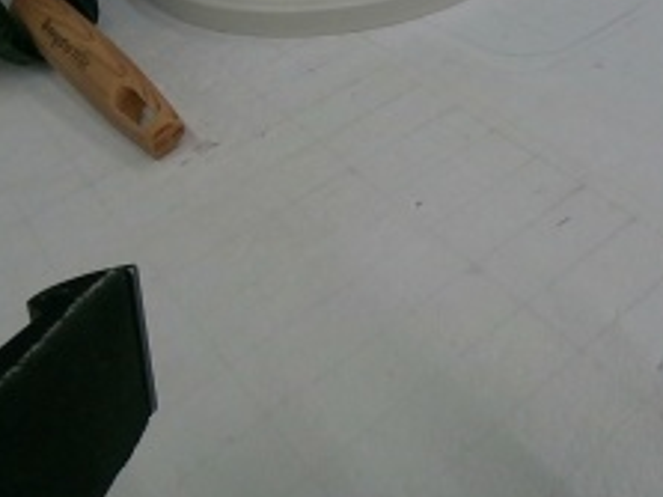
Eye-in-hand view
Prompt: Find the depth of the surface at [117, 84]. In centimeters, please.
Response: The range from the camera to the surface at [117, 84] is 24.2 centimeters.

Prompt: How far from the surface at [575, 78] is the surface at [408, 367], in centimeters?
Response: The segment joining the surface at [408, 367] and the surface at [575, 78] has a length of 13.7 centimeters.

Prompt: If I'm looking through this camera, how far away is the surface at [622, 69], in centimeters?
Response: The surface at [622, 69] has a depth from the camera of 23.4 centimeters.

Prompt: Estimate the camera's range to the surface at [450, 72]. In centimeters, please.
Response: The surface at [450, 72] sits 24.8 centimeters from the camera.

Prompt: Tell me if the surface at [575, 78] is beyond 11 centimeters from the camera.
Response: yes

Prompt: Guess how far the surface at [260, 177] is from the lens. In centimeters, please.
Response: The camera is separated from the surface at [260, 177] by 22.2 centimeters.

